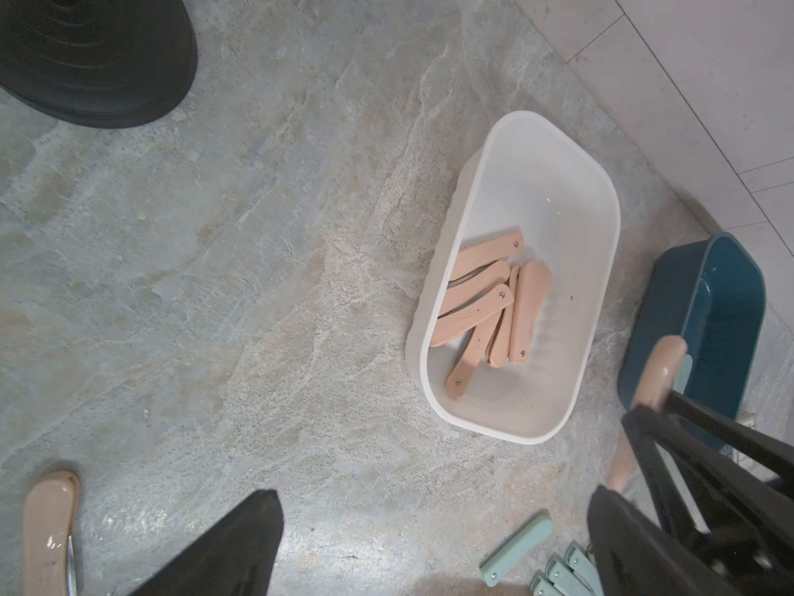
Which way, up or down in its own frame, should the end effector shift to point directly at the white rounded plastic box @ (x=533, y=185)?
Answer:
up
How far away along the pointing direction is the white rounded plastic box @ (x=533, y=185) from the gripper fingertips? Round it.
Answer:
30 cm
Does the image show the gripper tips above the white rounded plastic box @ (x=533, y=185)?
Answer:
no
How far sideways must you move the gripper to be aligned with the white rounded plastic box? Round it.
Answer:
10 cm right
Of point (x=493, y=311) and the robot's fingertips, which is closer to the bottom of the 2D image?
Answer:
the robot's fingertips
